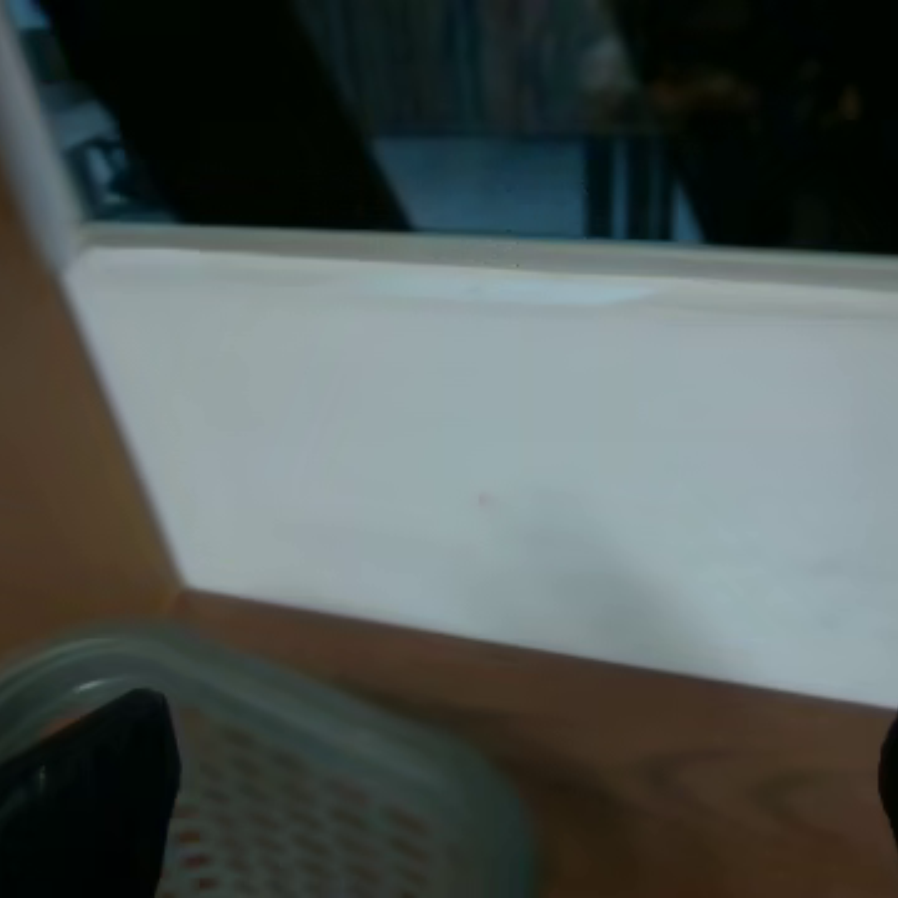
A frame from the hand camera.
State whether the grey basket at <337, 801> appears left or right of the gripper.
left
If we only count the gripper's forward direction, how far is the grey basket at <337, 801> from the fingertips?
20.1 centimeters
